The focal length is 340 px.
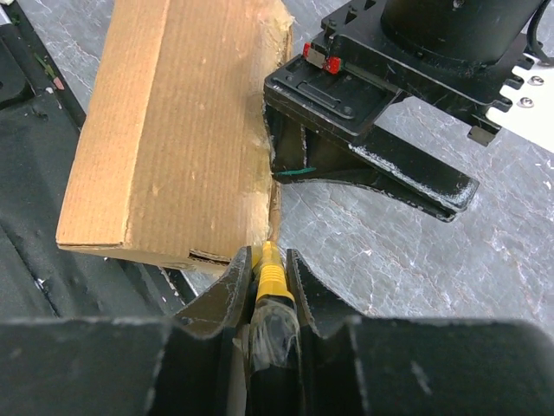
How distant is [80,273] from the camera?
193mm

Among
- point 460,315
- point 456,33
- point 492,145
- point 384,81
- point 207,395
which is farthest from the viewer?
point 492,145

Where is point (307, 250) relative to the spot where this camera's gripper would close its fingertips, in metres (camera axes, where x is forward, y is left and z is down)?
(0.096, -0.025, 0.009)

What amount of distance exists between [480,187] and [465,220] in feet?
0.134

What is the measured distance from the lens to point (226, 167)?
7.32 inches

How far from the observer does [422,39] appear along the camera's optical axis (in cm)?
13.6

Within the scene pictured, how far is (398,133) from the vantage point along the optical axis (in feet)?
0.967

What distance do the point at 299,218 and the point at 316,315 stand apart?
0.165 meters

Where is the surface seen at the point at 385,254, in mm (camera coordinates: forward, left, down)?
(265, -86, 36)

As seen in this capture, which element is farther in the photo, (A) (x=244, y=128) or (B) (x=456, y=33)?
(A) (x=244, y=128)

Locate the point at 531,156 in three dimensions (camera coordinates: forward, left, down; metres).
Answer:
(0.346, -0.265, -0.054)

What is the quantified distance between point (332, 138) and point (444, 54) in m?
0.056

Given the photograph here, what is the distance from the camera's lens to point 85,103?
0.216 meters

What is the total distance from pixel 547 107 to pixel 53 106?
0.259 m

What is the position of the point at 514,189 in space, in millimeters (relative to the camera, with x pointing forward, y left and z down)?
(327, -234, -19)

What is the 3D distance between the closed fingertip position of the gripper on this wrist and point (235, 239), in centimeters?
4.1

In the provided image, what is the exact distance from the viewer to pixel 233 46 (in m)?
0.196

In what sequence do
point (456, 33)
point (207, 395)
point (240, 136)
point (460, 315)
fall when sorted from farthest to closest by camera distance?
point (460, 315), point (240, 136), point (456, 33), point (207, 395)

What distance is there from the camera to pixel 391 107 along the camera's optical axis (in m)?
0.298

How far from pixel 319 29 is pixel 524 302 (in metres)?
0.303

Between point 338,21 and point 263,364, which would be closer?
point 263,364

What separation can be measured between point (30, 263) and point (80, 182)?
79mm

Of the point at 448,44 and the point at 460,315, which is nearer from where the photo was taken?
the point at 448,44

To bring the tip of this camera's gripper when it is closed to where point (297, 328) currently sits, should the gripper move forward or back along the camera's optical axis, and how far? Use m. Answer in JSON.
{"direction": "back", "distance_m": 0.063}

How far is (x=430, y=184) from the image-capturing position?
134mm

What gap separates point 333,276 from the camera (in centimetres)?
24.7

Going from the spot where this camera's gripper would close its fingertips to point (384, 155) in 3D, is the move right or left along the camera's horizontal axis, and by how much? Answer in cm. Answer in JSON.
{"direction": "right", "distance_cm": 4.7}
